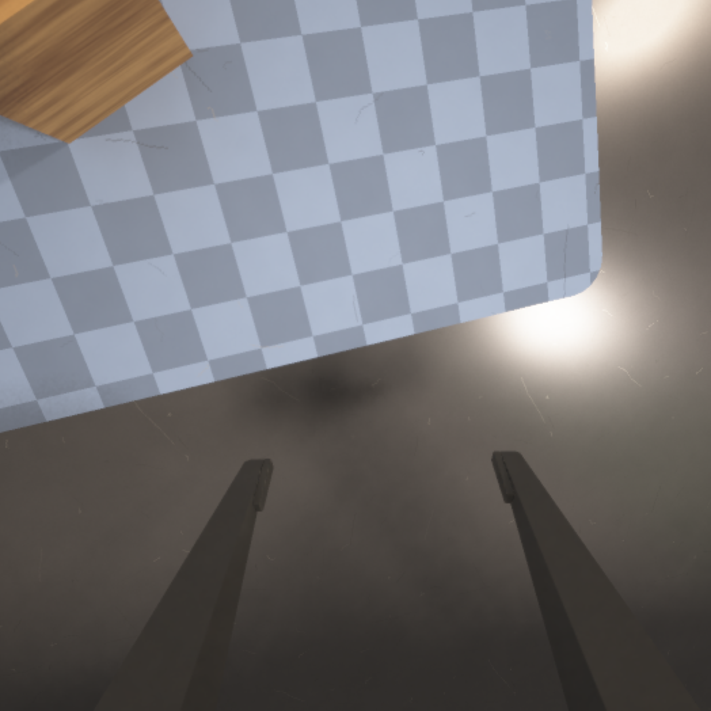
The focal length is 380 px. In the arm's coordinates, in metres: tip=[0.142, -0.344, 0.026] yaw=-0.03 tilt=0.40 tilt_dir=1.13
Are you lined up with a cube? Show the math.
Cube: at (78, 38)
Where the gripper would land: (365, 409)
Gap right in the picture ≈ -0.071 m
Gap up in the picture ≈ 0.123 m
Picture right, in the arm's axes = (cos(yaw), sin(yaw)) = (cos(-0.03), sin(-0.03)) = (1.000, -0.030)
Picture up, in the arm's axes = (-sin(yaw), cos(yaw)) = (0.030, 1.000)
Move = gap right · picture right + gap up · picture up = -0.071 · (1.000, -0.030) + 0.123 · (0.030, 1.000) = (-0.067, 0.125) m
Target = tip + move = (0.142, -0.344) + (-0.067, 0.125) = (0.075, -0.219) m
Distance to move = √((-0.067)² + 0.125²) = 0.142 m
Lined up (within 0.02 m)? 0.142 ≥ 0.02, so no
